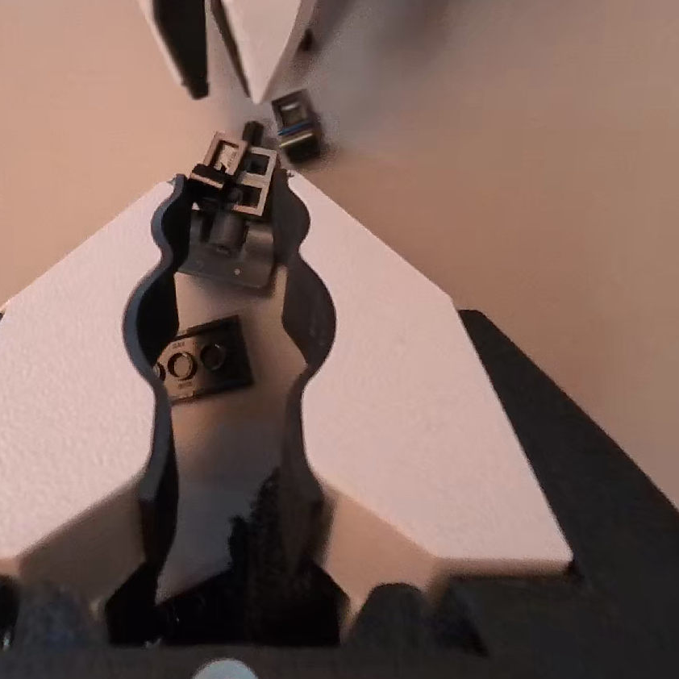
The camera sees the small black lego assembly at [231, 198] at a depth of 14 cm.
Ranking the beige table at [546, 231] and the point at [647, 523] by depth, the farther comes out as the beige table at [546, 231].
The estimated depth of the black plate at [202, 357] from the camera is 15 cm.
Looking at the point at [61, 47] and the point at [504, 560], the one further back is the point at [61, 47].
